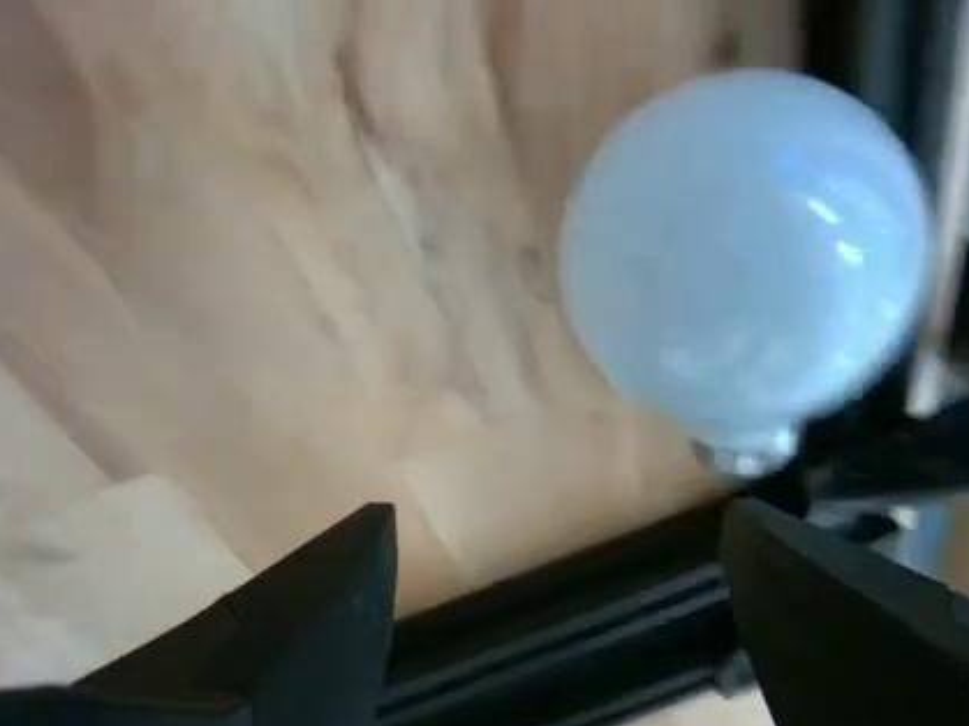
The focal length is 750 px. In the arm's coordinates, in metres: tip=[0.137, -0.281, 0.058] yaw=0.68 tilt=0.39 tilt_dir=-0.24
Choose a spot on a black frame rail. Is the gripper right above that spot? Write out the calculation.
Black frame rail: pixel (558, 630)
Spot straight below the gripper: (479, 303)
Error right in the picture: about 0.017 m
Error up in the picture: about -0.100 m
Picture right, in the arm's axes = (cos(yaw), sin(yaw)) = (cos(0.68), sin(0.68)) = (0.778, 0.629)
Picture up, in the arm's axes = (-sin(yaw), cos(yaw)) = (-0.629, 0.778)
Move = error right * picture right + error up * picture up = 0.017 * (0.778, 0.629) + (-0.100) * (-0.629, 0.778) = (0.076, -0.067) m
Goal = tip + move = (0.137, -0.281) + (0.076, -0.067) = (0.213, -0.348) m
Length of the move = sqrt(0.076^2 + (-0.067)^2) = 0.101 m
Lined up (within 0.02 m)? 0.101 >= 0.02, so no
